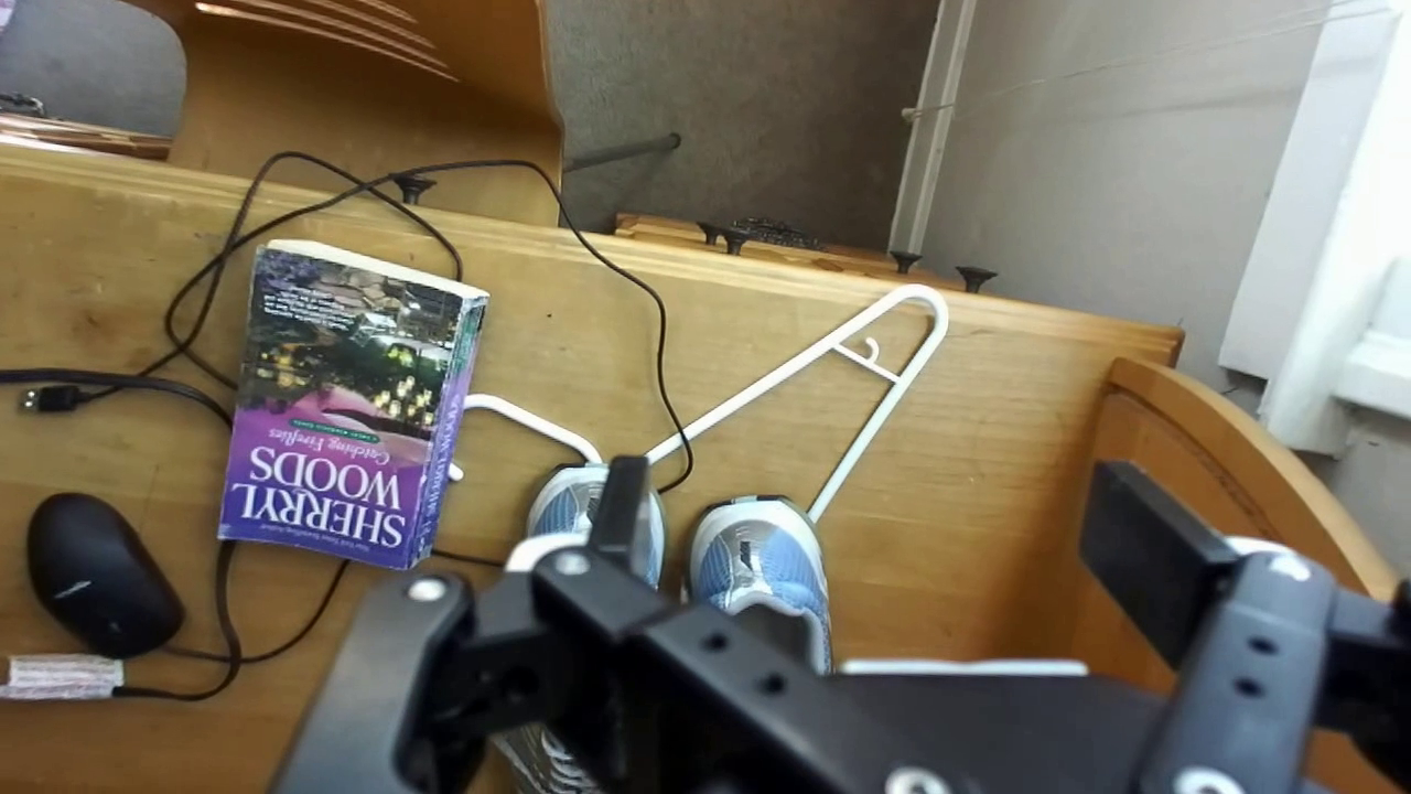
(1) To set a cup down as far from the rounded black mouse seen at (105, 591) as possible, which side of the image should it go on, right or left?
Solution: Right.
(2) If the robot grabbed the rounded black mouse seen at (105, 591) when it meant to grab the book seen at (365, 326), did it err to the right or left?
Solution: Left.
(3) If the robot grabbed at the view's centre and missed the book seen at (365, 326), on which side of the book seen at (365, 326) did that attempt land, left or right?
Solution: Right.
